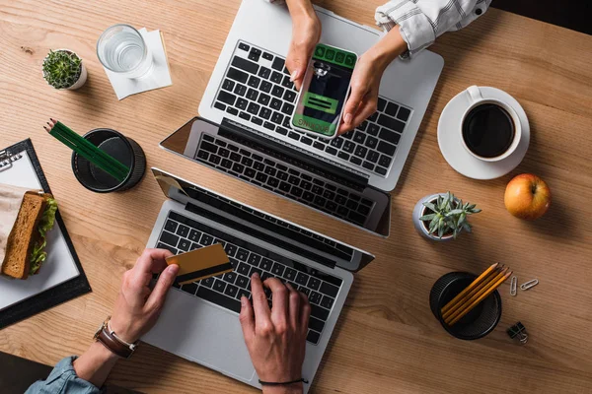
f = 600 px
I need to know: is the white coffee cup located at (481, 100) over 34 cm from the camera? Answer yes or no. yes
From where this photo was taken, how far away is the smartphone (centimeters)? Roughly 81.9 cm.
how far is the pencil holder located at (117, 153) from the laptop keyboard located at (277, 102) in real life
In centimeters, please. I get 24.4 cm.
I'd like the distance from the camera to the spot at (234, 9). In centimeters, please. It's about 89.7 cm away.
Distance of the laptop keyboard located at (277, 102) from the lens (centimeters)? Roughly 86.7 cm.
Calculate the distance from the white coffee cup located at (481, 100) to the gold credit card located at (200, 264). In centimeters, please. They're about 45.3 cm apart.
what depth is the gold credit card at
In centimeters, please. Depth: 82.0 cm.
